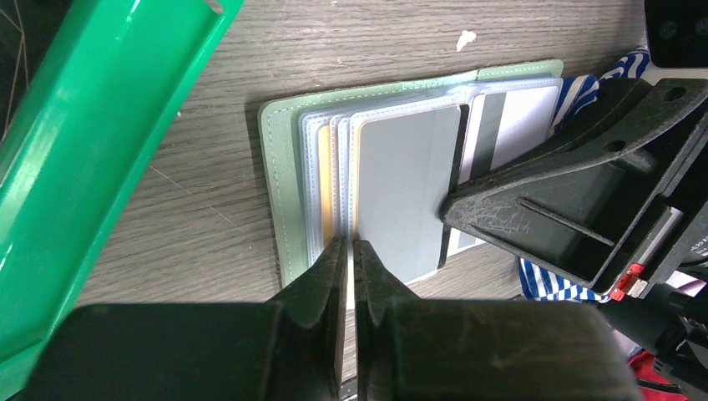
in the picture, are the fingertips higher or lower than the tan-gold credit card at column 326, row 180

lower

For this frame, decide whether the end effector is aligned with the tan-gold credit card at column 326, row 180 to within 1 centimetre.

no

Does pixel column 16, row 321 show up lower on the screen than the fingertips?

yes

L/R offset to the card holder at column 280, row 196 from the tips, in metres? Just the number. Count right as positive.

-0.026

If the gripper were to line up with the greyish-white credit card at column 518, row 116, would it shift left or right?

right

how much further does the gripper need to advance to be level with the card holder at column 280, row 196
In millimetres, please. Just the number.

8

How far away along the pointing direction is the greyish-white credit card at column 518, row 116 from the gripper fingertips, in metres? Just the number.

0.059

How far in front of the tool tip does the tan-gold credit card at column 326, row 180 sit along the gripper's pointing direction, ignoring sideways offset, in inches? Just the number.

0.5

